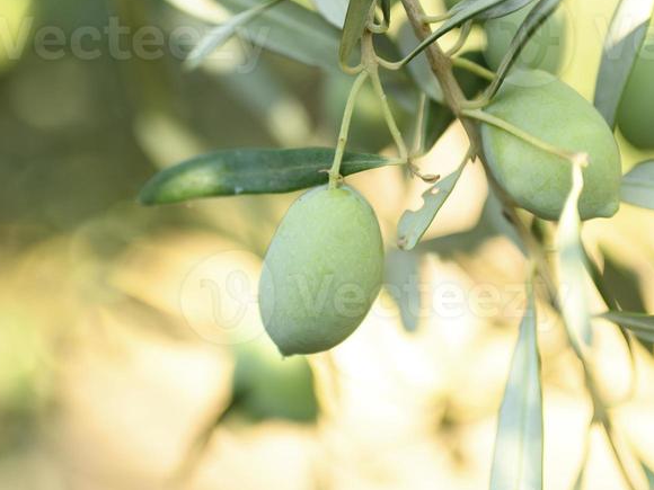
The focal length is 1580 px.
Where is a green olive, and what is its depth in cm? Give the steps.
Pixel: (321, 270)
Opposite edges: (292, 354), (347, 188)
Span in pixels = sqrt((347 - 292)**2 + (354 - 188)**2) = 175 px
Real span ~ 2.1 cm
Depth = focal length * real span / span in pixels = 1580 * 2.1 / 175 = 19.0 cm
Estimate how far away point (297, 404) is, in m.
0.29
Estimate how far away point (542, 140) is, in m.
0.18
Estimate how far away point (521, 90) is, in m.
0.19
